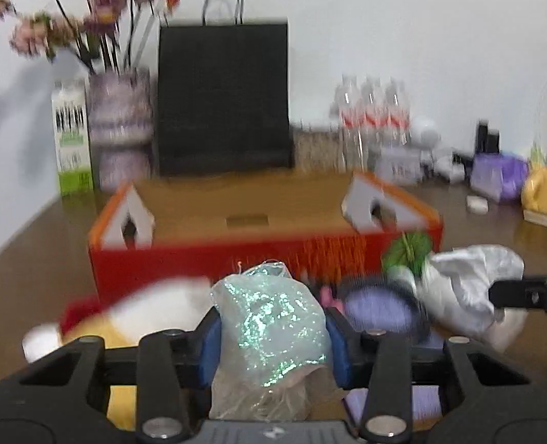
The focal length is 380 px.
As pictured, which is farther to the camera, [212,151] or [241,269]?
[212,151]

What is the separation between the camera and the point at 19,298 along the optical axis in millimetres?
339

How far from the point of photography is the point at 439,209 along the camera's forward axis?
62.2cm

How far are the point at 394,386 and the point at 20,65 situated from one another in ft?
3.176

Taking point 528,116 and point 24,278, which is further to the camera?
point 528,116

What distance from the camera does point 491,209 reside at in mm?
620

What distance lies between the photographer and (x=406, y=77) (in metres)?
0.852

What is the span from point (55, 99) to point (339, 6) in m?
0.654

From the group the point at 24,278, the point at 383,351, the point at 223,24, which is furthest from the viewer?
the point at 223,24

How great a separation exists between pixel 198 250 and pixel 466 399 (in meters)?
0.264

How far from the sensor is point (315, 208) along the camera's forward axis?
1.849 ft

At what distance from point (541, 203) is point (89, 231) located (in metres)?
0.770

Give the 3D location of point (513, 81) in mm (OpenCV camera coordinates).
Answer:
(696, -407, 895)

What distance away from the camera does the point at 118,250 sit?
11.69 inches

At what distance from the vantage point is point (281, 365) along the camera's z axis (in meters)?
0.120

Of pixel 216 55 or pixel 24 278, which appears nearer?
pixel 24 278

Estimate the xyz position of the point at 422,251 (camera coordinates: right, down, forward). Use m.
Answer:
(0.144, 0.028, 0.350)

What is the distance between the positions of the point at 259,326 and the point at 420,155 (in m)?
0.757

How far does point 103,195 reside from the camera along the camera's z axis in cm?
70.1

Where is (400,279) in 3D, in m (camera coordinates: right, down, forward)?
(0.117, 0.053, 0.337)

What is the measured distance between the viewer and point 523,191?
0.584m

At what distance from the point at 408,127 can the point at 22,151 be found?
0.928m

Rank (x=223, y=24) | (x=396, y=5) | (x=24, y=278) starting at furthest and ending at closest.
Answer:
(x=396, y=5) → (x=223, y=24) → (x=24, y=278)
